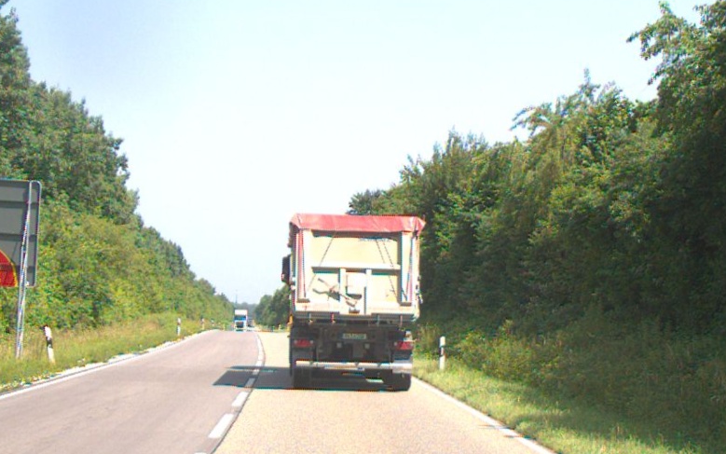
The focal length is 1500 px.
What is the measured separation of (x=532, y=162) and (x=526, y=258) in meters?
3.30

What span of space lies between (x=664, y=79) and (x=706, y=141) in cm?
132

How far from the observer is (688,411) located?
2031 centimetres

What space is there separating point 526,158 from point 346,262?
22.2 metres

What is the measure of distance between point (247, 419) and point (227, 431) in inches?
76.3

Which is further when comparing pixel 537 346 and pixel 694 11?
pixel 537 346

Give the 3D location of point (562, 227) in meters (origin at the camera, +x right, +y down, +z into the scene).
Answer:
(6.04, 0.00, 45.68)

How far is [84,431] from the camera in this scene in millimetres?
18501

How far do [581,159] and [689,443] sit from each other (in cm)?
2356

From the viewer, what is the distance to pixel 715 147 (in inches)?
1115

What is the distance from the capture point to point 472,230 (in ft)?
207

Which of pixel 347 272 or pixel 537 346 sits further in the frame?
pixel 537 346

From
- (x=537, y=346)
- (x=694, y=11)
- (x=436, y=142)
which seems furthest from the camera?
(x=436, y=142)

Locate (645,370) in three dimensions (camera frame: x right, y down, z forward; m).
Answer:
(4.66, 2.26, 24.74)

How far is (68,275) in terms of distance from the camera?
7070 cm

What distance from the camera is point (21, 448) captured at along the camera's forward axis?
16112mm

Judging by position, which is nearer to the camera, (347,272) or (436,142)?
(347,272)

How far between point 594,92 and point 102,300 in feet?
115

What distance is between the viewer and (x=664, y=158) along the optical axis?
29.7m

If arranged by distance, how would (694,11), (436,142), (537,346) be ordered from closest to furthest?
(694,11) < (537,346) < (436,142)

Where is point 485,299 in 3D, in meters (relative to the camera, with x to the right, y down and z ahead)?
(4.54, 2.57, 55.90)

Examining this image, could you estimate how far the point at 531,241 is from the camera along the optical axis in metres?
46.8

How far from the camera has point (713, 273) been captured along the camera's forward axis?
29658mm
